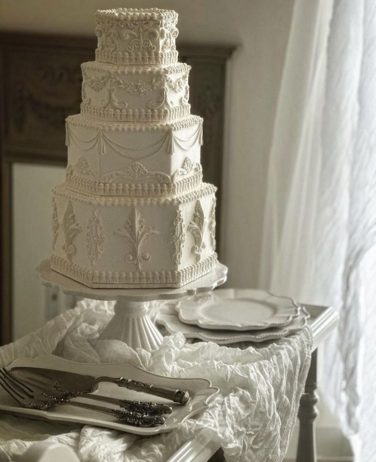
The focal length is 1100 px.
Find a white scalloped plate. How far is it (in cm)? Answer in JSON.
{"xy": [228, 335], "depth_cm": 187.3}
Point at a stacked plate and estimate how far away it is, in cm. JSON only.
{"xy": [233, 316], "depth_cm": 193.5}
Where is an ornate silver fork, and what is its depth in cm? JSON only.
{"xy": [61, 390], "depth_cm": 160.1}
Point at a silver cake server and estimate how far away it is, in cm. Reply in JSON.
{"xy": [92, 383], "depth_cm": 161.6}
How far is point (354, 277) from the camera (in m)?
2.423
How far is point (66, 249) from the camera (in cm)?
177.6
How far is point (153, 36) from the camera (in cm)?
174.3
